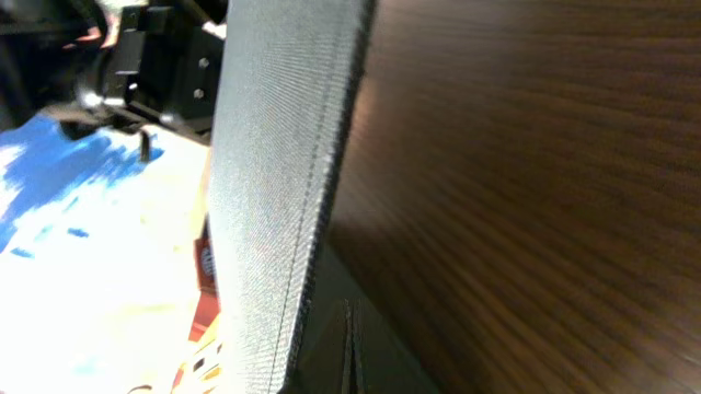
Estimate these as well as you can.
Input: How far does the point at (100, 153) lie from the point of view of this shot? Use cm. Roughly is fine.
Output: ~102 centimetres
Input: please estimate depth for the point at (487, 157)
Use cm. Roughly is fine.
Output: ~15 centimetres
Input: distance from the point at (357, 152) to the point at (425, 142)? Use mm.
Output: ~66 millimetres
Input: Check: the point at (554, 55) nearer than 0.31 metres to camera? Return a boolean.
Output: true
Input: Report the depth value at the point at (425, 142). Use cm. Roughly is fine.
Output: ~18 centimetres
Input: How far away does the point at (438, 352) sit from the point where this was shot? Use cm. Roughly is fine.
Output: ~15 centimetres
